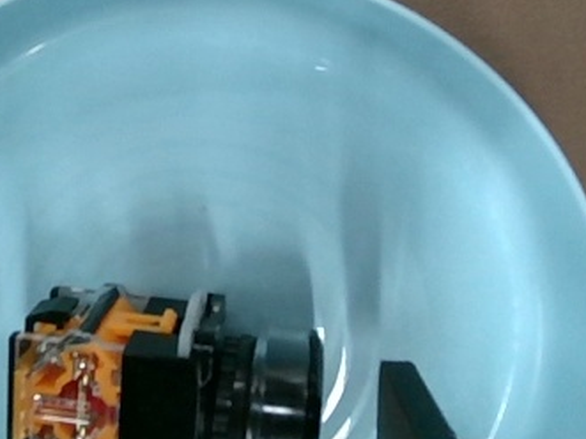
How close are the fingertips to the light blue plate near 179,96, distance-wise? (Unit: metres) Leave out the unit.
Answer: 0.073
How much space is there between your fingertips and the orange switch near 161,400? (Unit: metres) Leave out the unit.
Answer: 0.020
